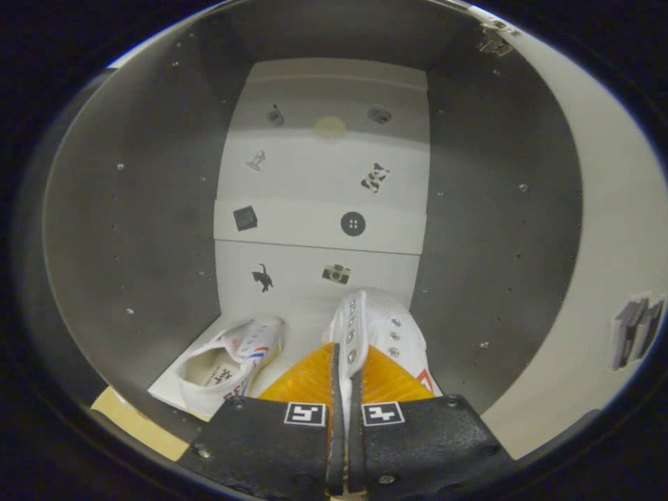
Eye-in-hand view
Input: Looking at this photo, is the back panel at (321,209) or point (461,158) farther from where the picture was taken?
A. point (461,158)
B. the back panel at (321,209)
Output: B
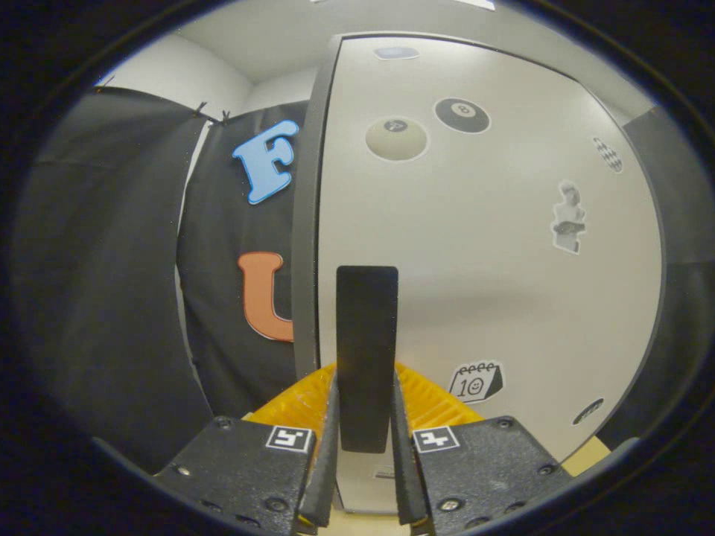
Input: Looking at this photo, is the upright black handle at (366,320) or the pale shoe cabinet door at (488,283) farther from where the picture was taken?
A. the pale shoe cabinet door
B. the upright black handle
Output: A
